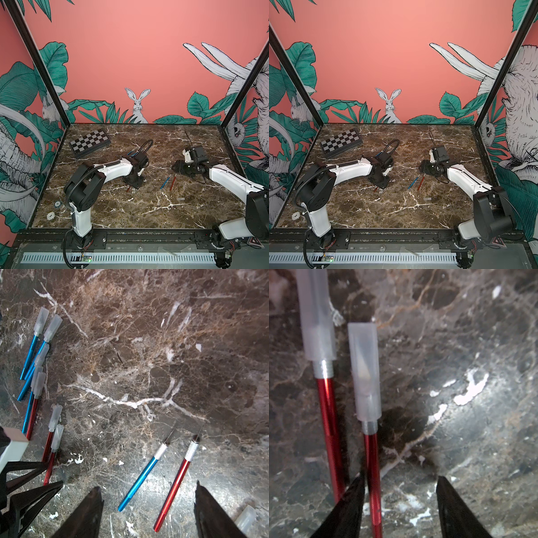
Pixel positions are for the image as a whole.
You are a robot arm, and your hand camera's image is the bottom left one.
Should you shift left or right to be lined up with the bare-bladed red knife at <176, 483>?
[A] left
[B] right
[B]

Camera view: the bare-bladed blue knife at <138, 481> left or right of the gripper?
[A] right
[B] left
[B]

How far forward is the bare-bladed red knife at <176, 483>, measured from the fingertips along where the gripper points?
[A] 2 in
[B] 4 in
[A]

